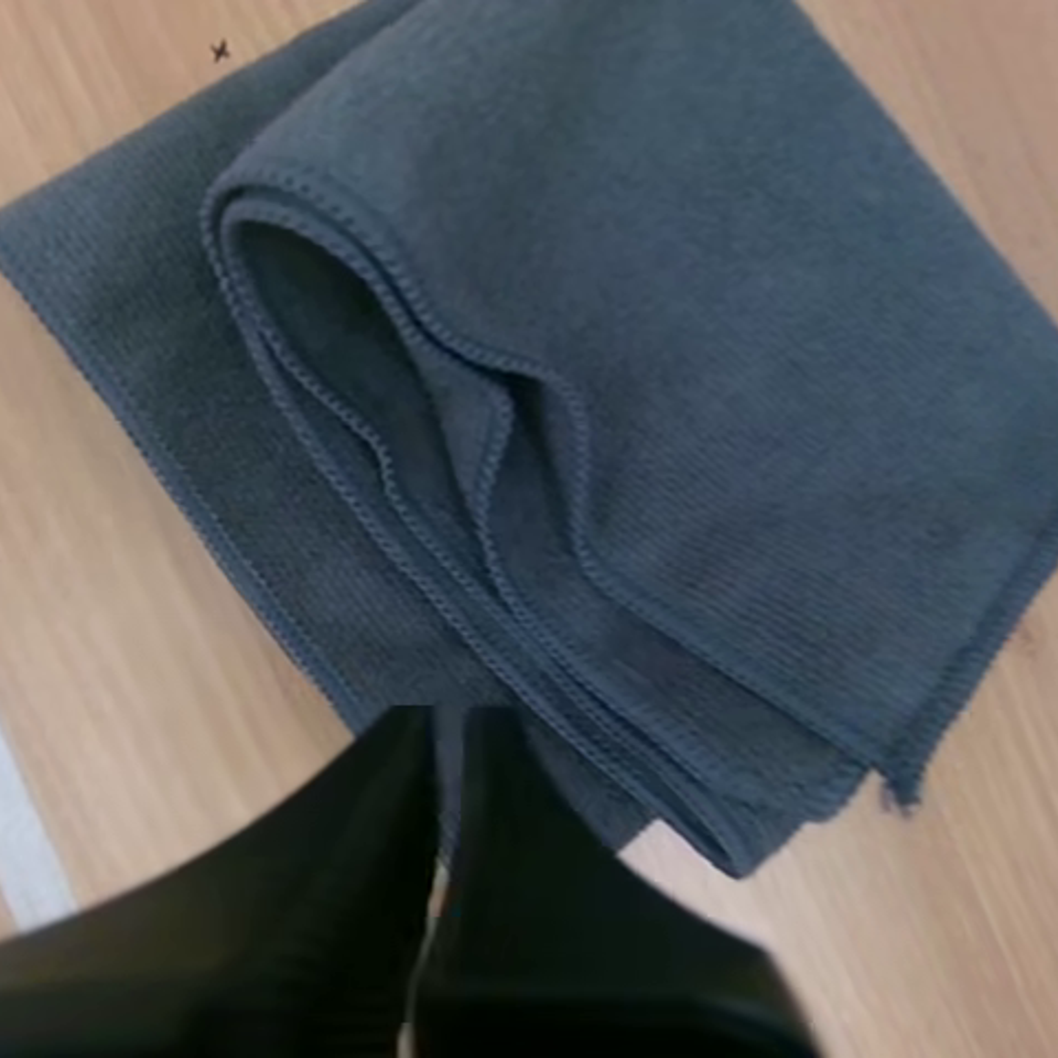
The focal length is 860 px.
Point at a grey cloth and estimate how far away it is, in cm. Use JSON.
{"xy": [571, 364], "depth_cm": 17.6}
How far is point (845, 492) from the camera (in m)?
0.189
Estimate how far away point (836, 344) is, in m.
0.193
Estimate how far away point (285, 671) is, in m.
0.190
